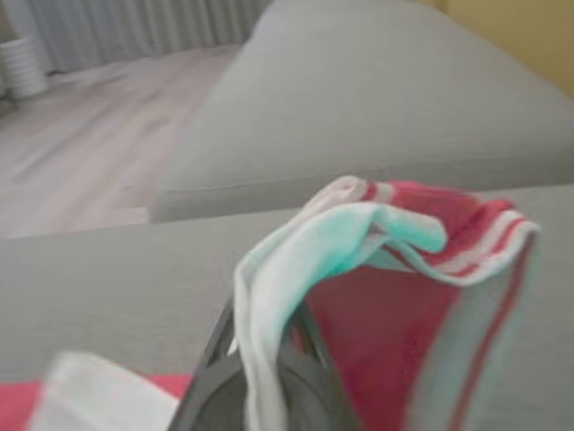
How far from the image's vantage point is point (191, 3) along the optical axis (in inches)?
132.03

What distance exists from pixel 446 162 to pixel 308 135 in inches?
6.43

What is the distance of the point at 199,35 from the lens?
346.3 cm

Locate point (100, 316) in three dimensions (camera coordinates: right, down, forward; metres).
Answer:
(-0.113, 0.061, 0.251)

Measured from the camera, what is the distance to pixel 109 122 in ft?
6.910

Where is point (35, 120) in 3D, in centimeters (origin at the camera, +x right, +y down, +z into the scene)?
(-142.0, -54.0, 241.1)

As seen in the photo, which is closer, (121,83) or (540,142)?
(540,142)

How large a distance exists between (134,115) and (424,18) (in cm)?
154.5

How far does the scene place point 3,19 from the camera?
9.603 ft

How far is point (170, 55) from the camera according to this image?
3.479m

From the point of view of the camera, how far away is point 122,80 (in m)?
2.936

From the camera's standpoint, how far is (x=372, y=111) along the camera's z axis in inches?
22.00

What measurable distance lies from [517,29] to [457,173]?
1.625 ft

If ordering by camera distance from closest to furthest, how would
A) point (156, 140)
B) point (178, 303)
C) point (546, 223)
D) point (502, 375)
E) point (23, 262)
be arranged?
point (502, 375)
point (178, 303)
point (546, 223)
point (23, 262)
point (156, 140)

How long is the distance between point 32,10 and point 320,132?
12.572 ft

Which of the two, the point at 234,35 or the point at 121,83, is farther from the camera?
the point at 234,35

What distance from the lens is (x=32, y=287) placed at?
296 millimetres

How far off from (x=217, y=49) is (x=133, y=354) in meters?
3.386

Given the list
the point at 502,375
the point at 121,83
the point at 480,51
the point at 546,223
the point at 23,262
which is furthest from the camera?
the point at 121,83

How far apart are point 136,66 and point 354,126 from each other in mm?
3190

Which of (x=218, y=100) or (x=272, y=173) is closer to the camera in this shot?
(x=272, y=173)

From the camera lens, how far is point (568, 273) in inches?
9.36

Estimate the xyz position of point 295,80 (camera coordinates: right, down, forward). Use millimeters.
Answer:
(13, -214, 718)
